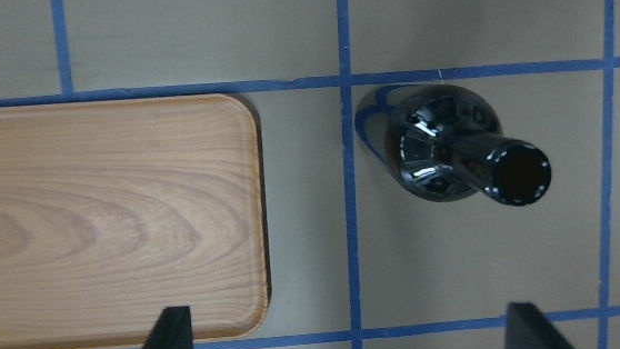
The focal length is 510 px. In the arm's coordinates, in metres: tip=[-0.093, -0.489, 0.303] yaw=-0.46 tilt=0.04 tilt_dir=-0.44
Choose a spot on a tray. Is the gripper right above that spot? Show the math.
Tray: at (98, 215)
Going straight down, the gripper lands at: (304, 161)
Gap right in the image ~ -0.184 m
Gap up in the image ~ -0.045 m
Image right, in the arm's axes = (cos(yaw), sin(yaw)) = (cos(-0.46), sin(-0.46)) = (0.896, -0.444)
Image up, in the arm's axes = (-sin(yaw), cos(yaw)) = (0.444, 0.896)
Move = gap right * image right + gap up * image up = -0.184 * (0.896, -0.444) + (-0.045) * (0.444, 0.896) = (-0.185, 0.041) m
Goal = tip + move = (-0.093, -0.489) + (-0.185, 0.041) = (-0.278, -0.448) m
Length of the move = sqrt((-0.185)**2 + 0.041**2) = 0.189 m
Lined up (within 0.02 m)? 0.189 >= 0.02, so no
